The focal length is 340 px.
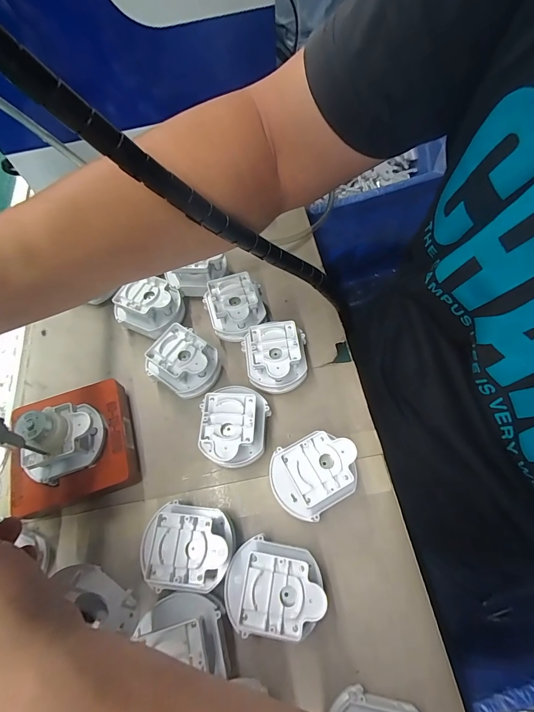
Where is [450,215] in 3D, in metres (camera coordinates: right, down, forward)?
(0.112, -0.086, 0.209)

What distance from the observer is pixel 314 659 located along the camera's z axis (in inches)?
9.75

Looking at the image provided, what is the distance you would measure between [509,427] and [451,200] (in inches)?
5.71

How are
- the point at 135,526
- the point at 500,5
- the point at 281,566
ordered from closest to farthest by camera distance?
the point at 500,5
the point at 281,566
the point at 135,526

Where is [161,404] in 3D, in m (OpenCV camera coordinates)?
(-0.106, 0.049, 0.345)

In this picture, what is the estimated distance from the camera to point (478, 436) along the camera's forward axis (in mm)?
237

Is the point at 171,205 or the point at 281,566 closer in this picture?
the point at 171,205

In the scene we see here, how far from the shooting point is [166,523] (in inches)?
10.08

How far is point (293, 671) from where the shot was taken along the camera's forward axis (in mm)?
244

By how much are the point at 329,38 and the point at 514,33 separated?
0.323 ft

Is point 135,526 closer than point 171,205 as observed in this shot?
No

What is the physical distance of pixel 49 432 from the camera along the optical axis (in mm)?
266

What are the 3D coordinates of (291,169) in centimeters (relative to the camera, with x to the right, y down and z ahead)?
(1.8, -13.7, 25.3)

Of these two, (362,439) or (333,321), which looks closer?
(362,439)

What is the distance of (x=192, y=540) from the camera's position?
0.251 meters

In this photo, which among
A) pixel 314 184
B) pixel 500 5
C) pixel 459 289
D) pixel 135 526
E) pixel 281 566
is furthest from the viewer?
pixel 135 526

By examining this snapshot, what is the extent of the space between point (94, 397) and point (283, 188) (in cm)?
25.2

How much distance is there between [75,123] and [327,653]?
0.360m

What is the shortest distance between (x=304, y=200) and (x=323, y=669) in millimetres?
355

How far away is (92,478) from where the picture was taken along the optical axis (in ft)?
0.953

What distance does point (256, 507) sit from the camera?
300mm

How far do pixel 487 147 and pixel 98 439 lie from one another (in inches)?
13.50

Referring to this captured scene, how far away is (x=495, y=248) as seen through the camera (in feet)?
0.571
